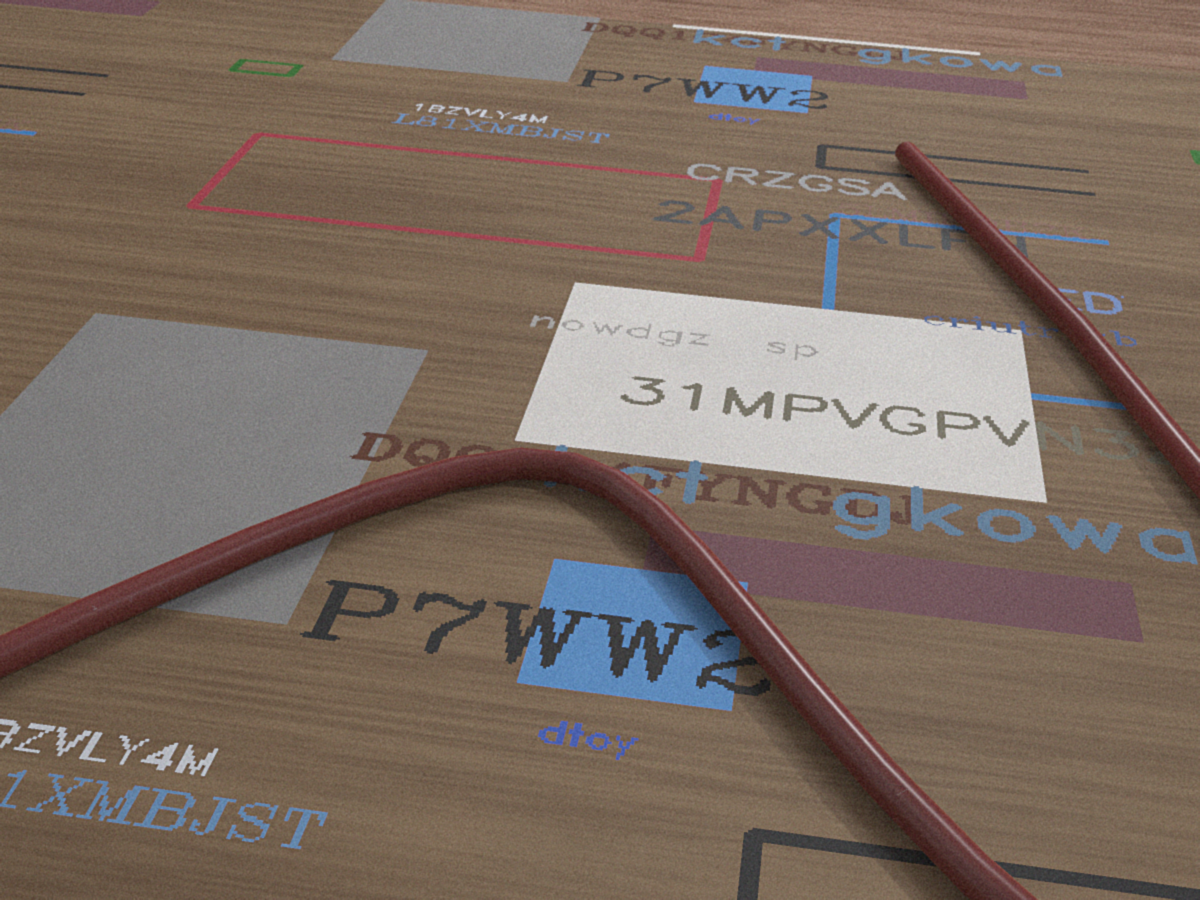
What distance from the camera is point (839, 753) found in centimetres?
28.1

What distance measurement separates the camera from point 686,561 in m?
0.324

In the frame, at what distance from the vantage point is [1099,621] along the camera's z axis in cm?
32.2

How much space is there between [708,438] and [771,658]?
8.5cm

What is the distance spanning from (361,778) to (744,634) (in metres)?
0.073

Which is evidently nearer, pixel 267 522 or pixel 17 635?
pixel 17 635

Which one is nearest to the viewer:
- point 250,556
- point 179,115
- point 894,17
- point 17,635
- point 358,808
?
point 358,808

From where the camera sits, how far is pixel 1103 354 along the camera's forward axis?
1.331ft

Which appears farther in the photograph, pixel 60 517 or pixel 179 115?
pixel 179 115

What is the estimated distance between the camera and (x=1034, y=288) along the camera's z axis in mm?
439

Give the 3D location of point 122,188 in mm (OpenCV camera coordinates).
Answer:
(-132, -72, 479)

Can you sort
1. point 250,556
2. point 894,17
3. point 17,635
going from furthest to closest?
point 894,17, point 250,556, point 17,635

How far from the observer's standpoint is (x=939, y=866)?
261mm

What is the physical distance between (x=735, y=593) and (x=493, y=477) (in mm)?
63

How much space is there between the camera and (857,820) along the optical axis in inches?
10.71

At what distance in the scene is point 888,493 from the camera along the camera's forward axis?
35.8cm

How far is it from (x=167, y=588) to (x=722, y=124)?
295 millimetres

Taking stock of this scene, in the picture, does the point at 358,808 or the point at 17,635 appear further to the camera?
the point at 17,635

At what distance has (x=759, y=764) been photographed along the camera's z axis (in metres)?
0.282

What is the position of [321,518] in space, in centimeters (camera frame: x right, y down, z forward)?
(-5.3, 1.3, 33.0)

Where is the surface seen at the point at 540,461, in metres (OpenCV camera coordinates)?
(-0.012, 0.002, 0.351)

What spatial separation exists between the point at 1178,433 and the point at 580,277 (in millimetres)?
153
